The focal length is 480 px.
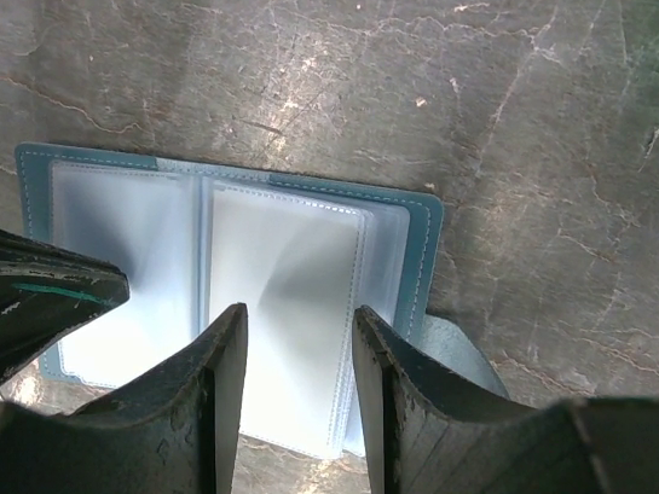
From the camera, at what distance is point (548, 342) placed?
16.0 cm

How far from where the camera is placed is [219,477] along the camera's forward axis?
9.5 cm

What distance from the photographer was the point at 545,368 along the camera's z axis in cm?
16.3

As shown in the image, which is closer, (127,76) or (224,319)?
(224,319)

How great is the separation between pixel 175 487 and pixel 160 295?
0.127 m

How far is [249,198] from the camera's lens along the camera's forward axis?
0.164 meters

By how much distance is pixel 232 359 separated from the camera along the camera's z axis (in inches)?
4.49

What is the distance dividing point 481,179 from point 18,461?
0.141m

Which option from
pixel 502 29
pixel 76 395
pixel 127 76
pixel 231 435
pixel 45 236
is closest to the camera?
pixel 231 435

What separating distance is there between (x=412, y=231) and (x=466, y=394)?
0.082 meters

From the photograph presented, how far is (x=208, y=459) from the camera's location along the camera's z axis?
0.084 meters

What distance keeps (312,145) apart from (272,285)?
0.050m

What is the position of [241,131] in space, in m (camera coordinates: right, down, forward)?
(-0.030, -0.040, 0.162)

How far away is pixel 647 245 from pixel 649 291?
15 millimetres

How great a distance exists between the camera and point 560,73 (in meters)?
0.139

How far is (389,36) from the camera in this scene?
0.145 metres

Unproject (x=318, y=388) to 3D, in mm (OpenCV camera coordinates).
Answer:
(-4, 53, 174)

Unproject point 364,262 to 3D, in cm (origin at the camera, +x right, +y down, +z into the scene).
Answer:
(1.1, 0.5, 15.8)

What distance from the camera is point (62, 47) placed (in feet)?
0.549

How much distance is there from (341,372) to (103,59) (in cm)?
14.1

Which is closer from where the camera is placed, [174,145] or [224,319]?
[224,319]

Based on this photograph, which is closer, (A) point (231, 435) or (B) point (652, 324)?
(A) point (231, 435)

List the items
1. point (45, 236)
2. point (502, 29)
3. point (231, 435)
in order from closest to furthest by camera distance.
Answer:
point (231, 435)
point (502, 29)
point (45, 236)
